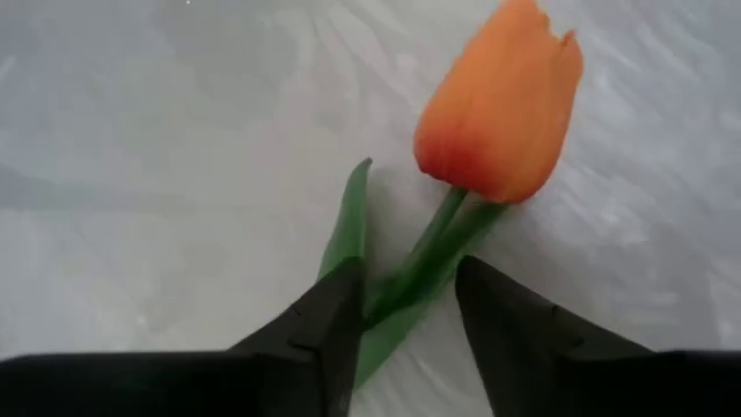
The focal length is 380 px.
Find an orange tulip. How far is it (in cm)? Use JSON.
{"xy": [490, 133], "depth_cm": 7.0}
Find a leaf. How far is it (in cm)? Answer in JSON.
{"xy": [345, 244], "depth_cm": 11.4}
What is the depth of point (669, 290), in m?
0.094
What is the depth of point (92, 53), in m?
0.147
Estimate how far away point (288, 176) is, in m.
0.122
